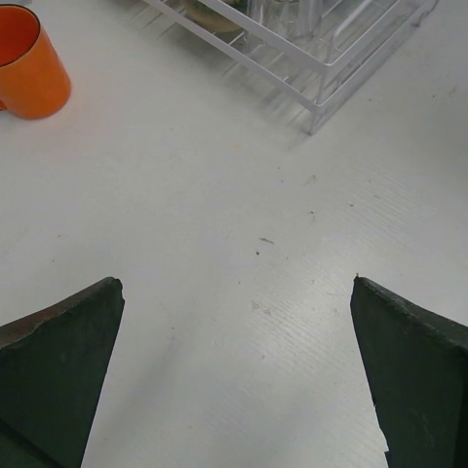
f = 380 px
1. how far in front of the tool tip is the dish rack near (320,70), along the approach
(Unit: cm) Leave out the unit.
25.0
2. Does the end effector need a leftward or rightward shift to align with the dish rack?
right
